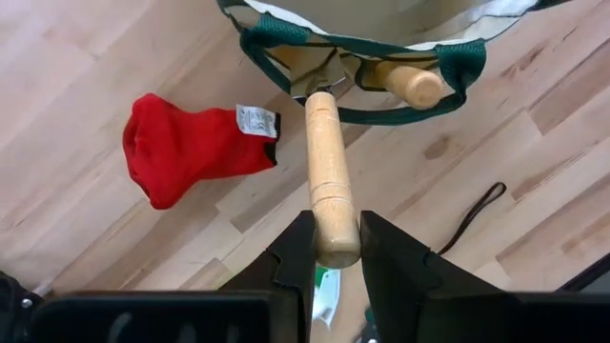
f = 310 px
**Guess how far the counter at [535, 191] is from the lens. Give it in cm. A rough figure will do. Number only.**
36

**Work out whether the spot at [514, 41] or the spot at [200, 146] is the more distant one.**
spot at [514, 41]

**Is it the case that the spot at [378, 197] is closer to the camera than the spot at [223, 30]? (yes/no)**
No.

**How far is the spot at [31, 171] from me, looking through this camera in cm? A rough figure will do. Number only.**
31

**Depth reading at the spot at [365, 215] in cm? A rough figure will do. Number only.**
10

